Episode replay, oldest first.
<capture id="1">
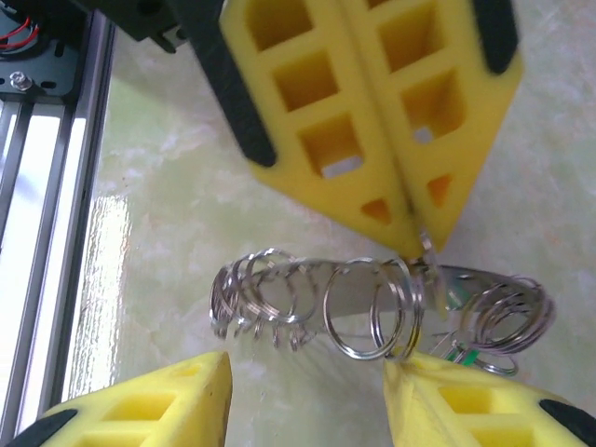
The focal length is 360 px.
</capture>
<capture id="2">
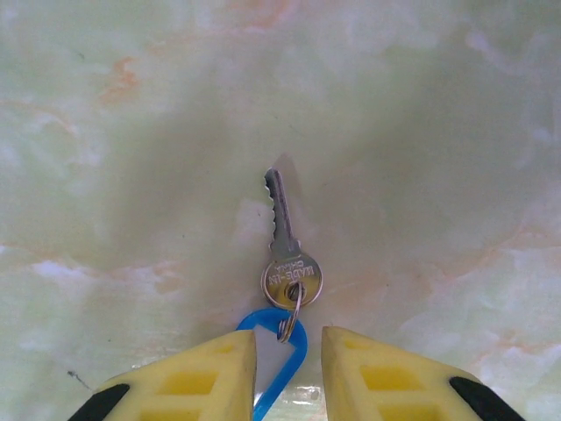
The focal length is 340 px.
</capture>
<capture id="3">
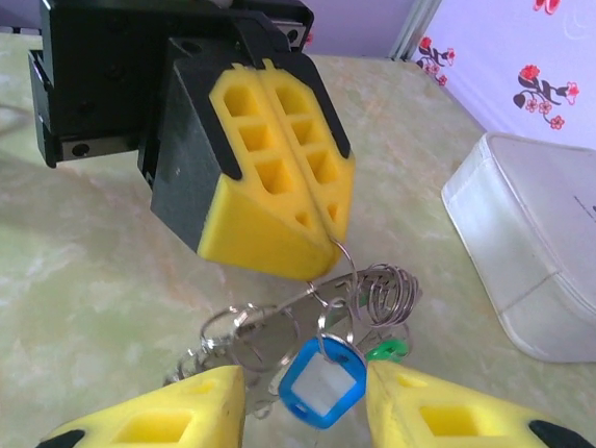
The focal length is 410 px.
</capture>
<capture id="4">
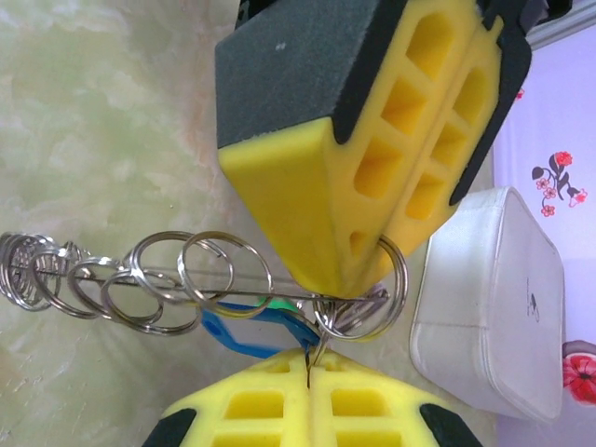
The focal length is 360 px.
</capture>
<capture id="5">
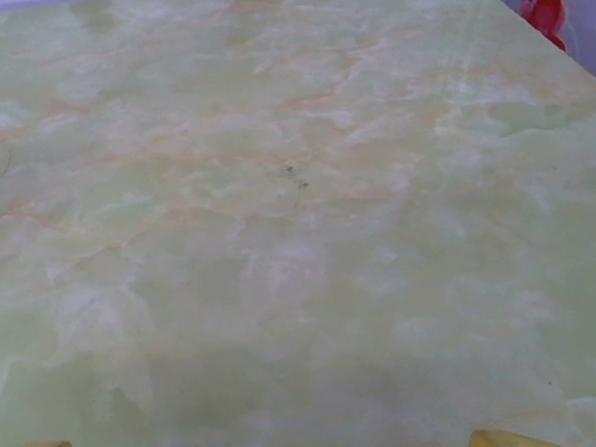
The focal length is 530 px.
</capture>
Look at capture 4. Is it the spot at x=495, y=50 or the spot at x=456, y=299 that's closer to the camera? the spot at x=495, y=50
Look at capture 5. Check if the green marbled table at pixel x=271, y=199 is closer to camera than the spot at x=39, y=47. yes
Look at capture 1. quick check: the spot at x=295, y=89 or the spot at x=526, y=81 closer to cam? the spot at x=295, y=89
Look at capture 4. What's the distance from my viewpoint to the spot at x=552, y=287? 51.6 cm
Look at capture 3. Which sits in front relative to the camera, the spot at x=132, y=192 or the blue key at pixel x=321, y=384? the blue key at pixel x=321, y=384
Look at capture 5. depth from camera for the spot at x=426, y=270 20.8 cm
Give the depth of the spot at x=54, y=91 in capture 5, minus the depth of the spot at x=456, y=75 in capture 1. 23.0 cm
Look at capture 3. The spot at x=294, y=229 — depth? 11.1 cm
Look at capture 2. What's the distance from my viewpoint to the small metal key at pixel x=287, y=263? 10.3 cm
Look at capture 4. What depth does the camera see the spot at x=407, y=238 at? 8.7 cm
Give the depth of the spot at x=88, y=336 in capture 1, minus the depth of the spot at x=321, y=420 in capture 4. 17.1 cm
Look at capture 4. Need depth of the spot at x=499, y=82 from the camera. 8.5 cm
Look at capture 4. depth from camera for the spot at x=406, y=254 8.9 cm
